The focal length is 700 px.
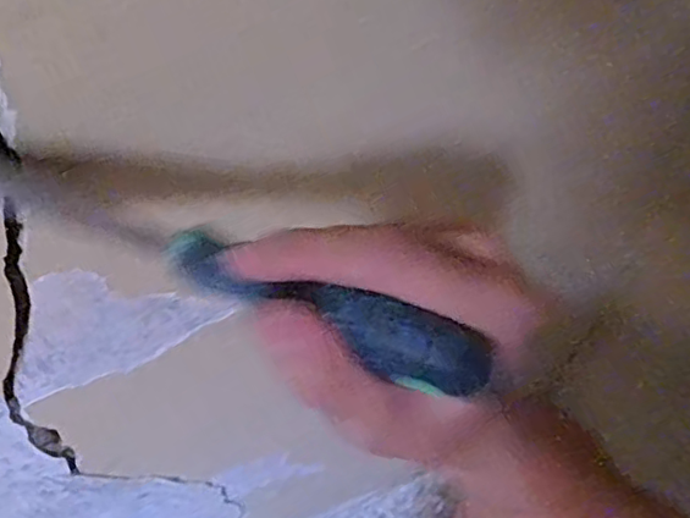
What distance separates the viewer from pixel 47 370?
15.15 inches

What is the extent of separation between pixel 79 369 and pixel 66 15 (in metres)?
0.23

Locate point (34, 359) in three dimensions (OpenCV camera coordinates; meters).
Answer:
(-0.164, 0.054, 0.373)

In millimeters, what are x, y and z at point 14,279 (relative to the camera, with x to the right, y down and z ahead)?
(-148, 9, 315)

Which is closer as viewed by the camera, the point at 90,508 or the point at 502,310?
the point at 502,310

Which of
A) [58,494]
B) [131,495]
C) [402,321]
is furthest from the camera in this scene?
[131,495]

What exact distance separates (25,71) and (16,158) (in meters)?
0.04

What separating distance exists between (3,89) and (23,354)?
0.18 meters

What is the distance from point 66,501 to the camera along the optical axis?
0.55 m

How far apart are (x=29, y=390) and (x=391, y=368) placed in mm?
267

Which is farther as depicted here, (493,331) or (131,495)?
(131,495)

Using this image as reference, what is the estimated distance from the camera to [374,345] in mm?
210

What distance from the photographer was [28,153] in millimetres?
260

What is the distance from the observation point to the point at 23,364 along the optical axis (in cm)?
37.4

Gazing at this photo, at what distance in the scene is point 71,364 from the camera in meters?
0.39

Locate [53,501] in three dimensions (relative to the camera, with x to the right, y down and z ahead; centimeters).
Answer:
(-22.2, 18.5, 53.5)

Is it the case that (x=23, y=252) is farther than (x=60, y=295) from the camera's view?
No

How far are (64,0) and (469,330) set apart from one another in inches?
6.37

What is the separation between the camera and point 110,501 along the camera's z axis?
582mm

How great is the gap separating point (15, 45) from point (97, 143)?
5.1cm

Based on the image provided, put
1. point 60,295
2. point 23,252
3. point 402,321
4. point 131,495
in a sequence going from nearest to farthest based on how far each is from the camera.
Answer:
point 402,321
point 23,252
point 60,295
point 131,495

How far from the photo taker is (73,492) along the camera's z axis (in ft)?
1.78

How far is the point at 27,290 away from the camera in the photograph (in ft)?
1.07
